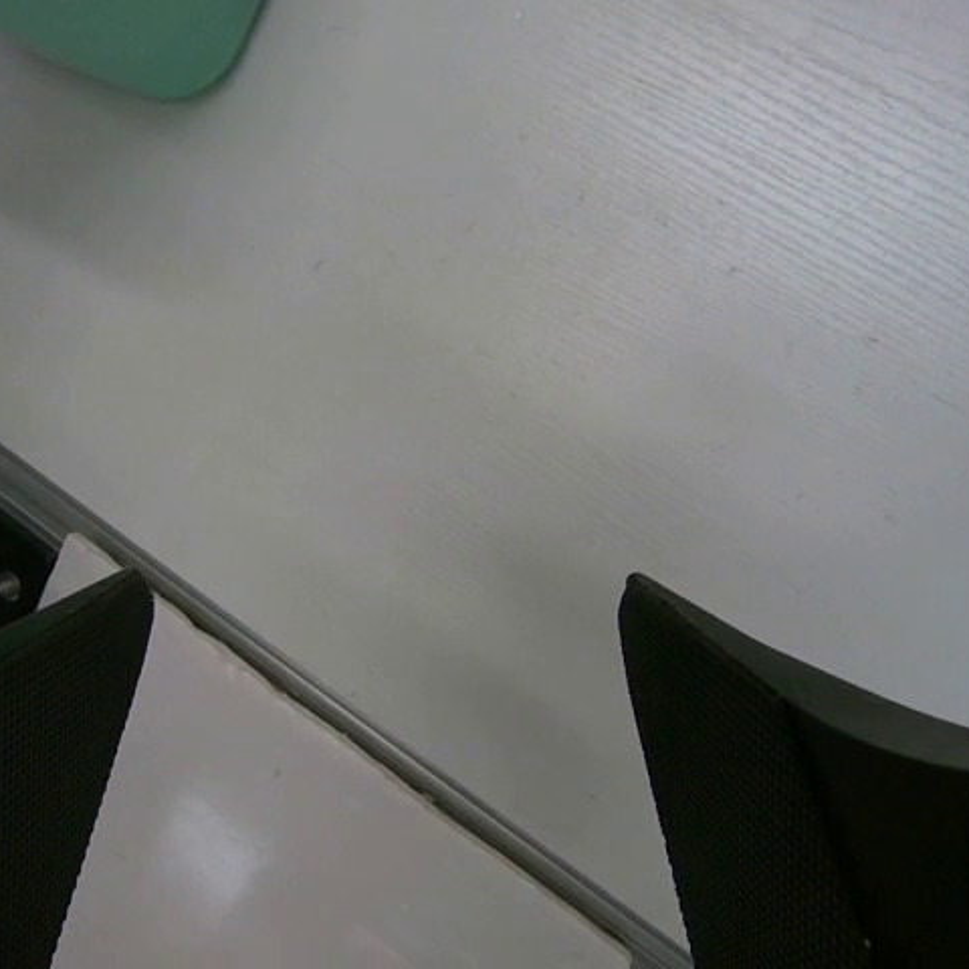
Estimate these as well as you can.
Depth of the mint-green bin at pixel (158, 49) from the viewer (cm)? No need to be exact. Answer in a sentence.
In this image, the depth of the mint-green bin at pixel (158, 49) is roughly 37 cm.

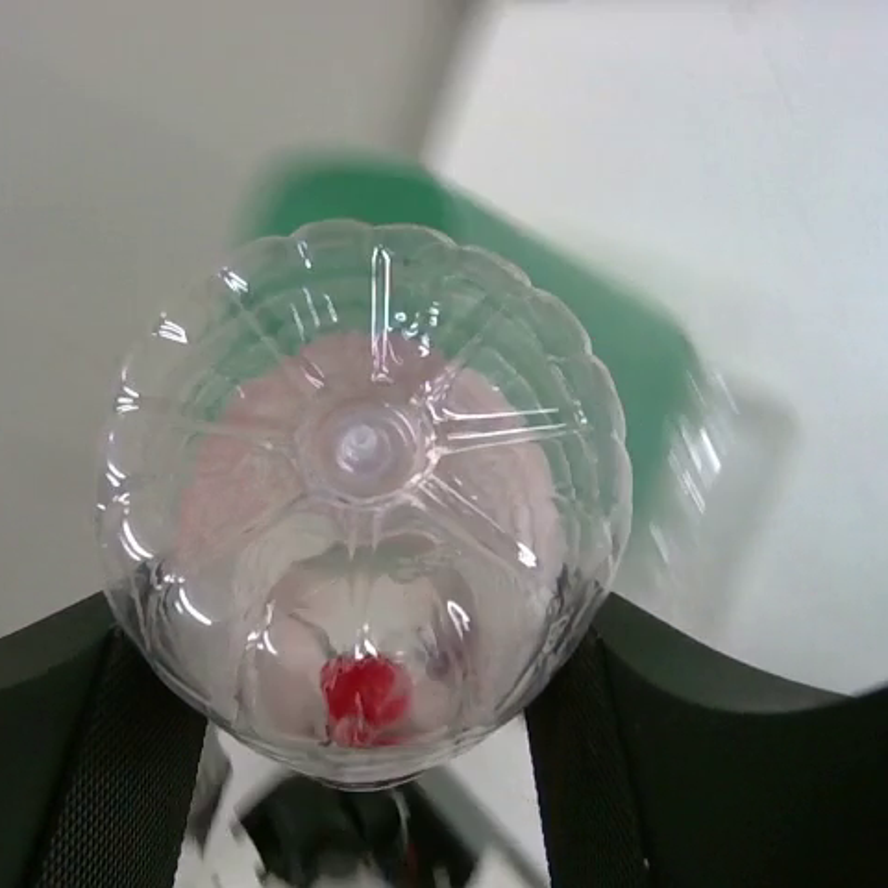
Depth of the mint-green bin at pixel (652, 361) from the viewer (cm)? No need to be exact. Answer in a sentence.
In this image, the depth of the mint-green bin at pixel (652, 361) is roughly 45 cm.

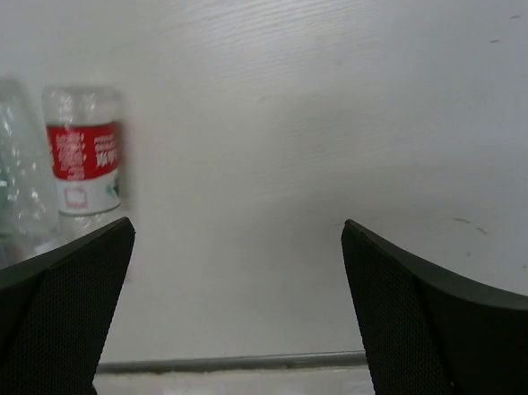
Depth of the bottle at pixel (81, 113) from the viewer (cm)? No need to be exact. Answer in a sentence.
In this image, the depth of the bottle at pixel (81, 113) is roughly 33 cm.

